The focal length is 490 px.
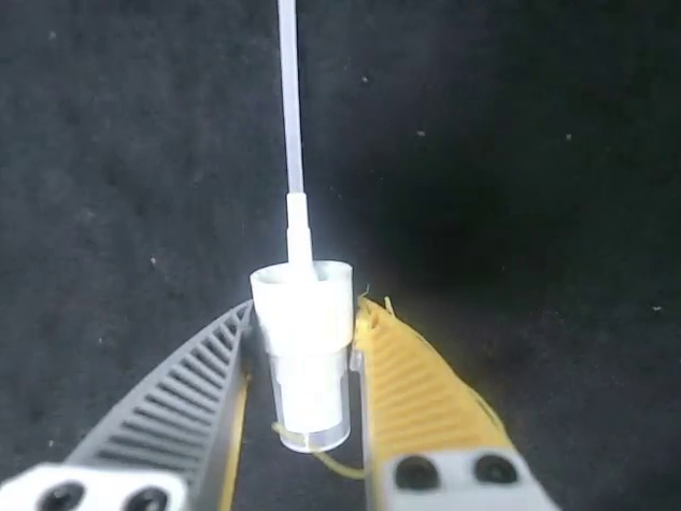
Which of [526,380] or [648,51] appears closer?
[648,51]

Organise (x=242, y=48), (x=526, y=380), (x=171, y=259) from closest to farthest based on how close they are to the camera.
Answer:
1. (x=242, y=48)
2. (x=171, y=259)
3. (x=526, y=380)

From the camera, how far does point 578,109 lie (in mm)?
113

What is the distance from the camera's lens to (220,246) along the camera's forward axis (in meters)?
0.12

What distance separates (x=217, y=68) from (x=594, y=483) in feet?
0.58

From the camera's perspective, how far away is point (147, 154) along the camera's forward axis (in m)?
0.11

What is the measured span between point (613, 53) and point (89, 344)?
147 mm

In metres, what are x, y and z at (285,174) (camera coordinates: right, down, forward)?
(-0.013, -0.019, 0.115)

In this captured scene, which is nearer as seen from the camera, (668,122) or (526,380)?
(668,122)

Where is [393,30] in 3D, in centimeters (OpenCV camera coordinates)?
(1.1, -4.7, 10.3)

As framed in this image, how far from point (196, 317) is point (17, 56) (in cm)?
7.2

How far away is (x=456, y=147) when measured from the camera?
0.377ft

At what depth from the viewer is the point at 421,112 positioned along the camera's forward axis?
4.37 inches

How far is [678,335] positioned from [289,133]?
0.12m

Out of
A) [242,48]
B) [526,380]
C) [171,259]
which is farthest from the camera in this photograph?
[526,380]

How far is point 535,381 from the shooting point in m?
0.15

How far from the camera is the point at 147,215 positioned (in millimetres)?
118

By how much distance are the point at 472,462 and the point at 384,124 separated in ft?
0.23

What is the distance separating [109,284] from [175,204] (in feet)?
0.10

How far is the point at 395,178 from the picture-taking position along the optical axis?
0.12 meters

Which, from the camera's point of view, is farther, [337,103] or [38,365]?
[38,365]

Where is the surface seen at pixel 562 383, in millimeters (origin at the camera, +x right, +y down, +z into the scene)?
(66, 38, 149)

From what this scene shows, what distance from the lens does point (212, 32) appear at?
10.1 centimetres
